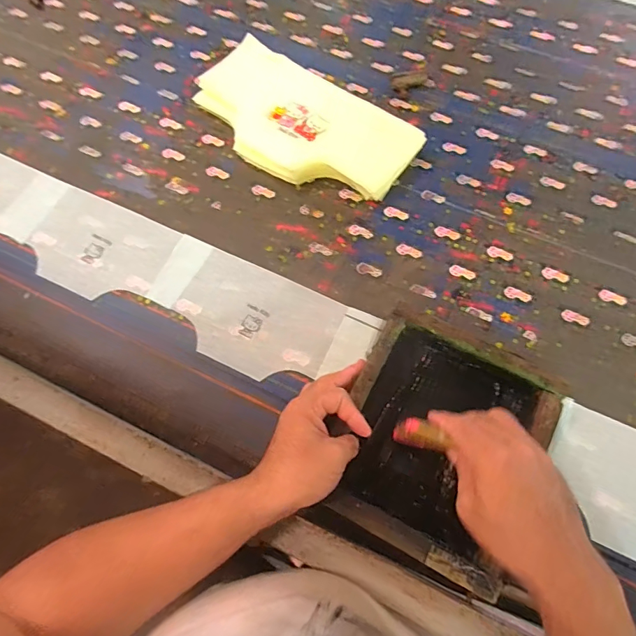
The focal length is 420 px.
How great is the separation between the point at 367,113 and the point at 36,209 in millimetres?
496

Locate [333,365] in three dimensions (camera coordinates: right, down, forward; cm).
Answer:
(1.8, 5.8, 51.0)

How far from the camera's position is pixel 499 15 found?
79.1 cm

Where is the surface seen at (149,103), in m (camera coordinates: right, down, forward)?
(-0.275, -0.350, 0.685)

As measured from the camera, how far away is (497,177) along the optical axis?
636 mm

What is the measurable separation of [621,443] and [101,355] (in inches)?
25.14

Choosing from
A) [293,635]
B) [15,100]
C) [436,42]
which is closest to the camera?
[293,635]

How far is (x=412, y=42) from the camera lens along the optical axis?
0.755 meters

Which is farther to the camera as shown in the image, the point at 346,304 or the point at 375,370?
the point at 346,304

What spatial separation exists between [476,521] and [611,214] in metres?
0.509

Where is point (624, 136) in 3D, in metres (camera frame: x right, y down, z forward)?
(0.490, -0.290, 0.671)

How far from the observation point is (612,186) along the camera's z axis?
0.630 meters

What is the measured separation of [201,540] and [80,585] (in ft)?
0.324

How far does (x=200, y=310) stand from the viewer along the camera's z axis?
1.765ft

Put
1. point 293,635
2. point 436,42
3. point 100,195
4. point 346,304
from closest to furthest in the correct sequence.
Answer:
point 293,635, point 346,304, point 100,195, point 436,42

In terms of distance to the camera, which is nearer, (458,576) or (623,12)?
(458,576)

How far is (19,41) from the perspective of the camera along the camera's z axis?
29.06 inches

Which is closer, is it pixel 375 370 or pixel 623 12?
pixel 375 370

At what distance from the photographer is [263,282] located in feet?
1.819

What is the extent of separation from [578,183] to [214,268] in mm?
553

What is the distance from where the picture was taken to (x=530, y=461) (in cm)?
33.0

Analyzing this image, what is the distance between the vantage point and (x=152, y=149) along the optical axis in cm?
64.6

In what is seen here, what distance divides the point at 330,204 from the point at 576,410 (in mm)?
410
